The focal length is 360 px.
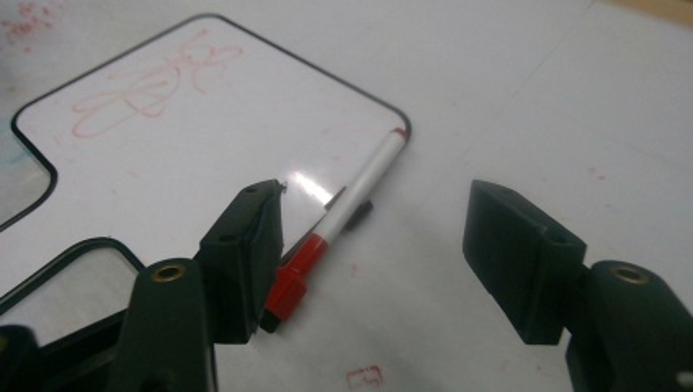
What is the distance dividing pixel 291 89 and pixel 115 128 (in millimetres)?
109

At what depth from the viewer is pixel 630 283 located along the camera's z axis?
0.067m

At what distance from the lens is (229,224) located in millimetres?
80

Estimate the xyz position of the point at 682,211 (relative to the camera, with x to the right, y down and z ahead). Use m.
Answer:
(0.172, 0.007, 0.179)

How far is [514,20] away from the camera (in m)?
0.276

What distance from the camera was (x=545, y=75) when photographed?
239 mm

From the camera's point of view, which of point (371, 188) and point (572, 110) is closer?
point (371, 188)

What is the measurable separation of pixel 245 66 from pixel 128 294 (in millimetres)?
161

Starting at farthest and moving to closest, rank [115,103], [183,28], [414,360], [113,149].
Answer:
[183,28] → [115,103] → [113,149] → [414,360]

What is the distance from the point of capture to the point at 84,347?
6.4 cm

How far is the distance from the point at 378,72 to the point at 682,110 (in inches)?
7.53

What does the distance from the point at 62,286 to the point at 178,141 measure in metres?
0.091

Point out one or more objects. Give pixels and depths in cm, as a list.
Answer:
- marker (344, 221): 17.5 cm

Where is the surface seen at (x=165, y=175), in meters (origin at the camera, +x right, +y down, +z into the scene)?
(-0.097, -0.012, 0.191)

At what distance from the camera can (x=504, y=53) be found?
0.832 ft

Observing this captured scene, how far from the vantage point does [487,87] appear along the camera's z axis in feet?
0.766

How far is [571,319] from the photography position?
7.5cm

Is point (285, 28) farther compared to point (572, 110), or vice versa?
point (285, 28)
